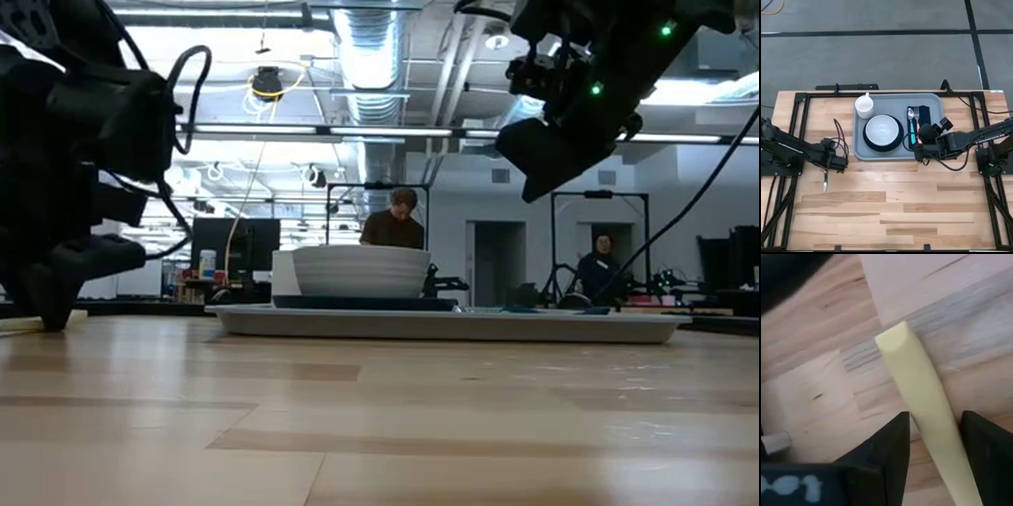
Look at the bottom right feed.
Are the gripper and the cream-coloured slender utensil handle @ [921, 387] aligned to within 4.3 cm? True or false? true
